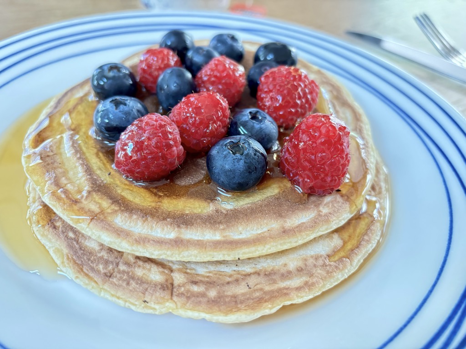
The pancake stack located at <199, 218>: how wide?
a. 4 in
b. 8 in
a. 4 in
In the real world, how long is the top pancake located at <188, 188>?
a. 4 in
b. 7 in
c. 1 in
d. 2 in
a. 4 in
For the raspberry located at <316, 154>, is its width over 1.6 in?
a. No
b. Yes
a. No
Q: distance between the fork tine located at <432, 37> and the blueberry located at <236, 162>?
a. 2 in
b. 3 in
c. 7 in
c. 7 in
